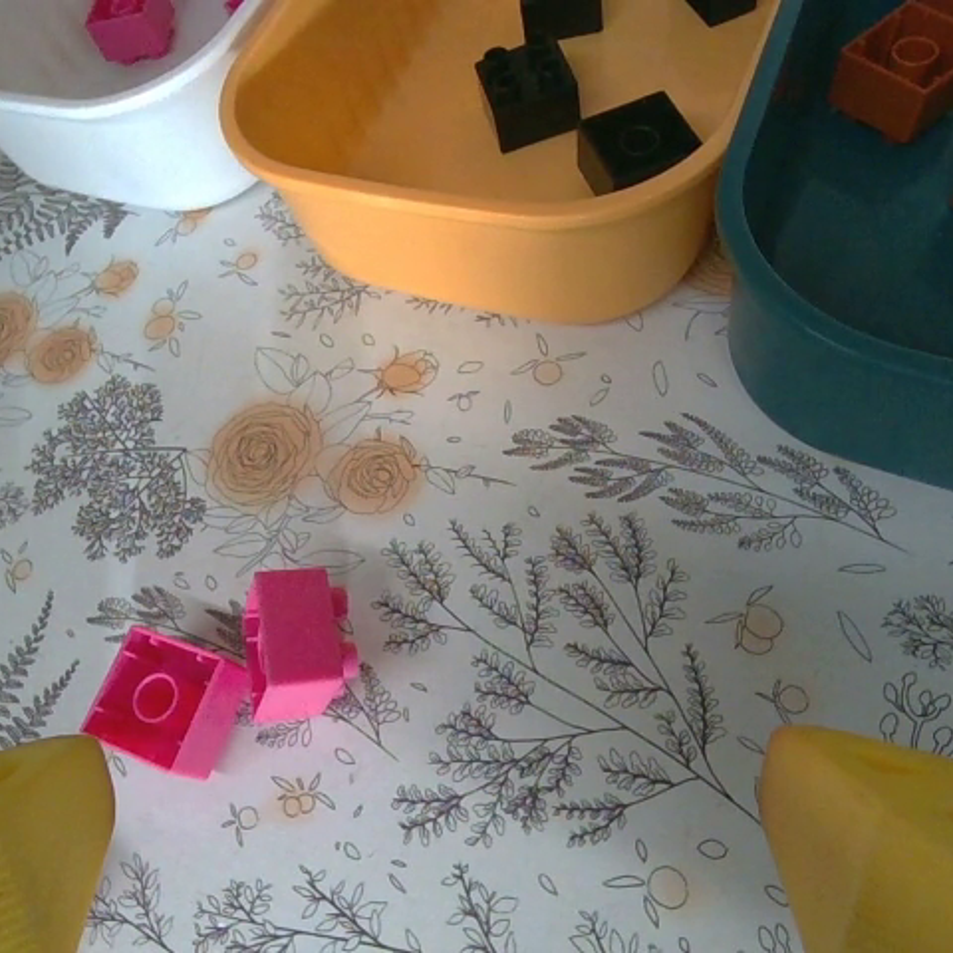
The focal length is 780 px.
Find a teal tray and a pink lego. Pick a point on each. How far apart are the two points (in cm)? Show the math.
Teal tray: at (886, 282), depth ≈ 23.3 cm
Pink lego: at (167, 703), depth ≈ 20.6 cm
Offset across the image ≈ 24.0 cm
Depth offset = 23.3 - 20.6 = 2.7 cm
Straight-line distance = √(offset across the image² + depth offset²) = √(24.0² + 2.7²) = 24.2 cm
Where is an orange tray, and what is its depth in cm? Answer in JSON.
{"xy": [352, 98], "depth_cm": 30.0}
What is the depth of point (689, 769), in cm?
19.0
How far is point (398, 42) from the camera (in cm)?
31.6
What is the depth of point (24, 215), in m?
0.349
